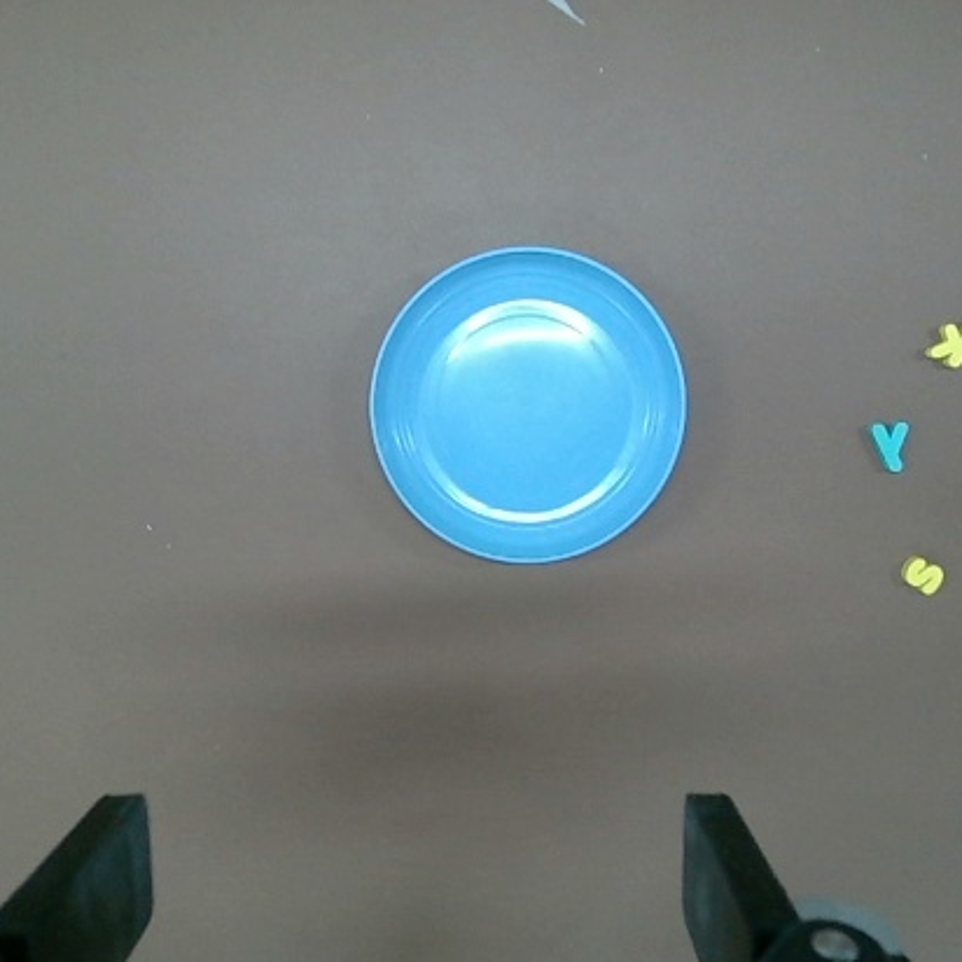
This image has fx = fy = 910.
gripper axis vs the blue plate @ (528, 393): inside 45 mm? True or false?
False

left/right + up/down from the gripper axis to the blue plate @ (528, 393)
Right: 4.3 cm / up: 7.6 cm

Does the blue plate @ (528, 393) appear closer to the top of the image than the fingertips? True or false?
True

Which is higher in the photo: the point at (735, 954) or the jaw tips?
The jaw tips

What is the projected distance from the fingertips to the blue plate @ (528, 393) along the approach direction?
42.6 cm

